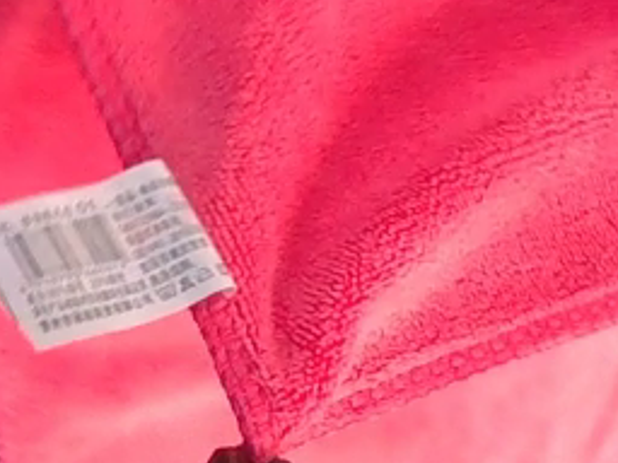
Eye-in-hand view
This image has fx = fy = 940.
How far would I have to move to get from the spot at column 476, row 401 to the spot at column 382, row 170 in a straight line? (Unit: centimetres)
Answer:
~18.4 cm
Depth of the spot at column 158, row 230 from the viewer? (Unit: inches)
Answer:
~5.5 in
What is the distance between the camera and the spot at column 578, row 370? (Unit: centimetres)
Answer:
~36.3 cm
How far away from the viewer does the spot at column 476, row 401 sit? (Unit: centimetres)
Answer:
~32.9 cm
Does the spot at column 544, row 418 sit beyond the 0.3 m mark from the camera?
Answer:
yep
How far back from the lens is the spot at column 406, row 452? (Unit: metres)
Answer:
~0.314 m
